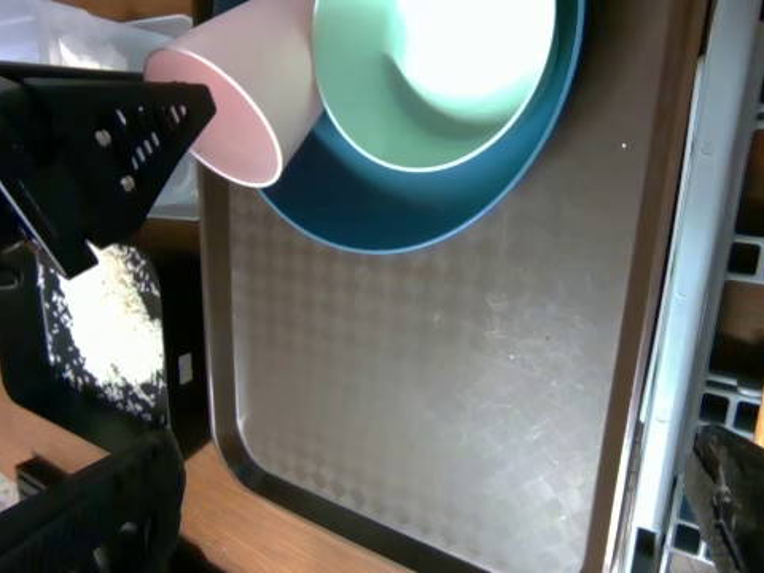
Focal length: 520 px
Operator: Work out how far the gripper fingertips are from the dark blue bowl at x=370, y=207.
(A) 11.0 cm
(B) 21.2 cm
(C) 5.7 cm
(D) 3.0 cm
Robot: B
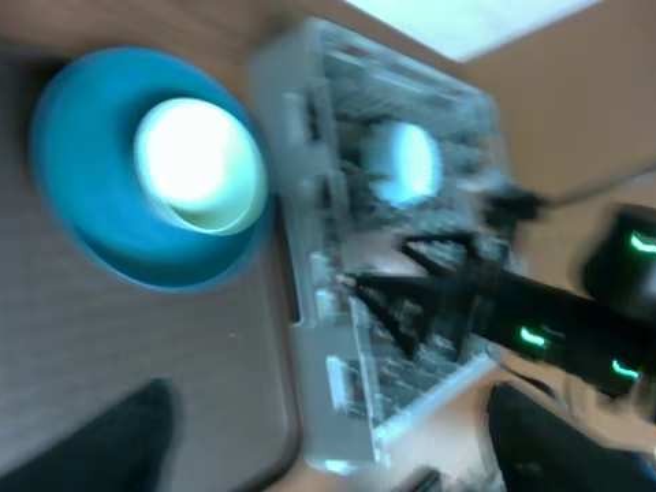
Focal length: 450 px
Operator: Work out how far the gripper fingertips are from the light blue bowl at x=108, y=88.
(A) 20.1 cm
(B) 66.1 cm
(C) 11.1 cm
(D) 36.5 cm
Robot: D
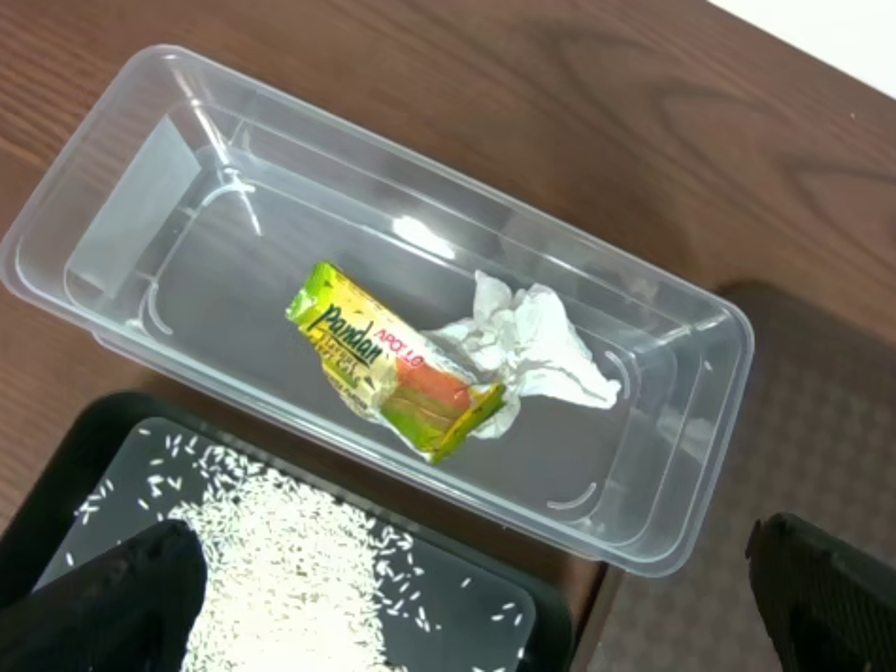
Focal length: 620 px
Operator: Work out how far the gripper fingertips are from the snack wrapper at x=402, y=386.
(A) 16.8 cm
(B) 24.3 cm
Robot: B
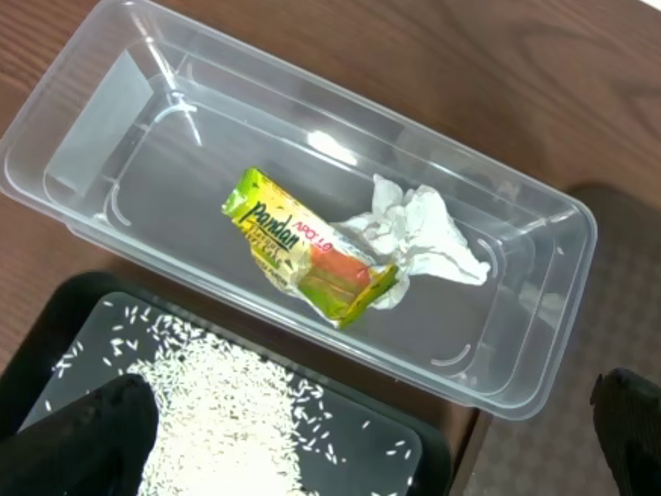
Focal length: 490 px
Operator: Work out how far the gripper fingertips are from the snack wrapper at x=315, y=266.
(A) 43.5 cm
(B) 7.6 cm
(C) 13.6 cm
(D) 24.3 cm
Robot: D
